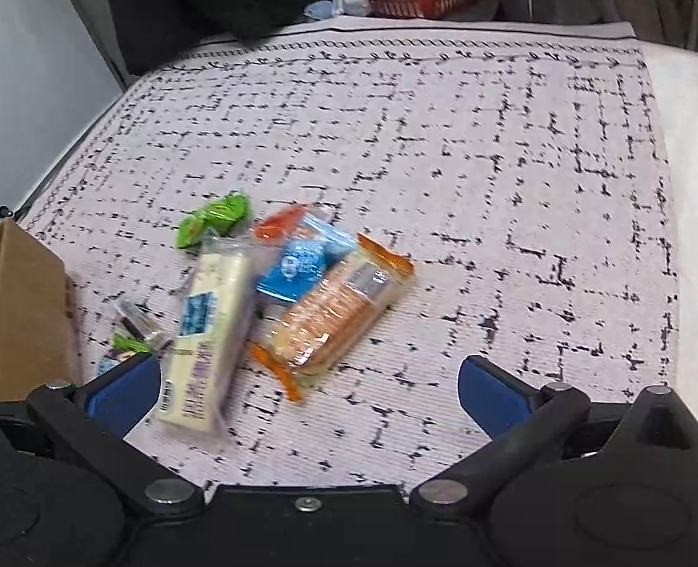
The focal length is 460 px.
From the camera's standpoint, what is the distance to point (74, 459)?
0.063 metres

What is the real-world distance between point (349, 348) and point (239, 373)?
0.071 m

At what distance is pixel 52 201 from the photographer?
462 millimetres

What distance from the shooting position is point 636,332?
230mm

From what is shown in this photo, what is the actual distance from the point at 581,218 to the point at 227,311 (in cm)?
23.2

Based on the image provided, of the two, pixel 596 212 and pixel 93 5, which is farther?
pixel 93 5

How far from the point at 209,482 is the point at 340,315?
0.123 m

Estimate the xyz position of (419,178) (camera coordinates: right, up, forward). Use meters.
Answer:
(0.053, 0.077, 0.337)

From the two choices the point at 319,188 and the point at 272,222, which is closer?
the point at 272,222

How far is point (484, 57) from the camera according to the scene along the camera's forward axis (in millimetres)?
402

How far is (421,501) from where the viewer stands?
0.192ft

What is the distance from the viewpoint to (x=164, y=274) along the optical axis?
354 mm

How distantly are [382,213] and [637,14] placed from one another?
62.4 centimetres

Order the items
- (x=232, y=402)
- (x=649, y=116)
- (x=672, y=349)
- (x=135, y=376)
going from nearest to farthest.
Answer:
(x=135, y=376), (x=672, y=349), (x=232, y=402), (x=649, y=116)

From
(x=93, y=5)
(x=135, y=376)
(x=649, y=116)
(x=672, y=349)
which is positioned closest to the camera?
(x=135, y=376)

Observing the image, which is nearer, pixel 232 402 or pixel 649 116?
pixel 232 402

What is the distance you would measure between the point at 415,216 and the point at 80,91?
1518 mm

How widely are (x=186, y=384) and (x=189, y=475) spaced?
0.056m

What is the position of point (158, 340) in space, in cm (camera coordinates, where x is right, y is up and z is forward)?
(-13.2, -4.2, 30.6)

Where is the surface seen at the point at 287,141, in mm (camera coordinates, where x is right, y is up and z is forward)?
(-54, 126, 400)

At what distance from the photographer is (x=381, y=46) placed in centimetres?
45.3

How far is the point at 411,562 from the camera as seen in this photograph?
0.048 meters

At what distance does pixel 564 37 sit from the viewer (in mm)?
389
